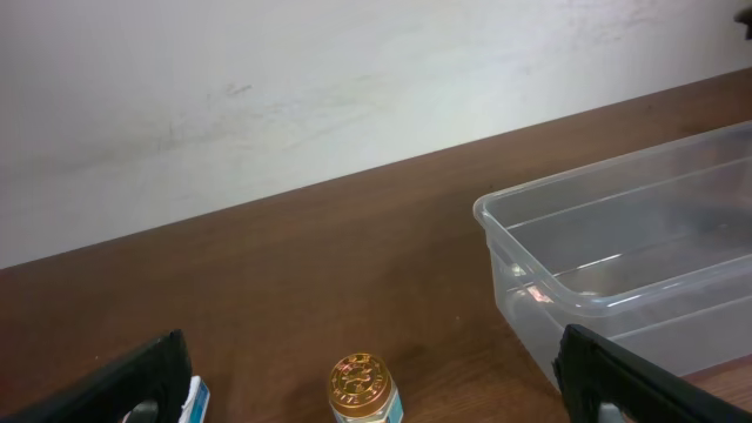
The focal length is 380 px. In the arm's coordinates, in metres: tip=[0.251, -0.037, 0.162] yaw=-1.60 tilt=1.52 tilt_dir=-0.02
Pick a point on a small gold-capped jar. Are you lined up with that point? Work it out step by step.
Small gold-capped jar: at (364, 395)
Spot straight below the gripper: below the picture
Error right in the picture: about -0.029 m
Error up in the picture: about 0.072 m
Picture right, in the arm's axes = (cos(yaw), sin(yaw)) = (cos(-1.60), sin(-1.60)) = (-0.029, -1.000)
Picture up, in the arm's axes = (-sin(yaw), cos(yaw)) = (1.000, -0.029)
Move = error right * picture right + error up * picture up = -0.029 * (-0.029, -1.000) + 0.072 * (1.000, -0.029) = (0.073, 0.027) m
Target = tip + move = (0.251, -0.037) + (0.073, 0.027) = (0.324, -0.010) m
Distance to move = sqrt(0.073^2 + 0.027^2) = 0.078 m
Lined up (within 0.02 m)? 0.078 >= 0.02, so no
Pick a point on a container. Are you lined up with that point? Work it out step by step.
Container: at (619, 235)
Spot straight below the gripper: below the picture
Error right in the picture: about 0.193 m
Error up in the picture: about 0.220 m
Picture right, in the arm's axes = (cos(yaw), sin(yaw)) = (cos(-1.60), sin(-1.60)) = (-0.029, -1.000)
Picture up, in the arm's axes = (-sin(yaw), cos(yaw)) = (1.000, -0.029)
Move = error right * picture right + error up * picture up = 0.193 * (-0.029, -1.000) + 0.220 * (1.000, -0.029) = (0.214, -0.199) m
Target = tip + move = (0.251, -0.037) + (0.214, -0.199) = (0.465, -0.236) m
Distance to move = sqrt(0.214^2 + (-0.199)^2) = 0.292 m
Lined up (within 0.02 m)? 0.292 >= 0.02, so no
